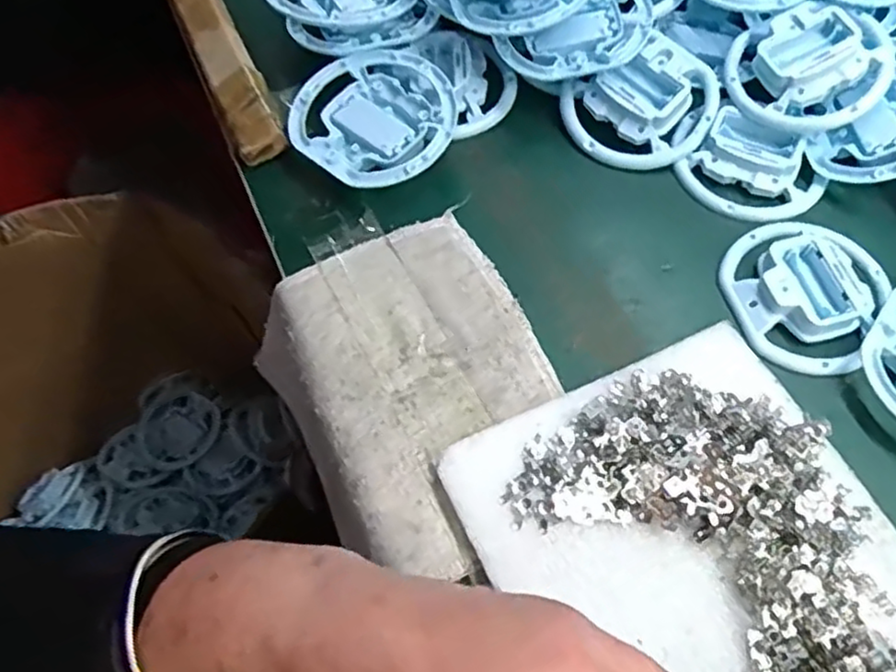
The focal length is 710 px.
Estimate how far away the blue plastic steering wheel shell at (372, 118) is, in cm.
45.7
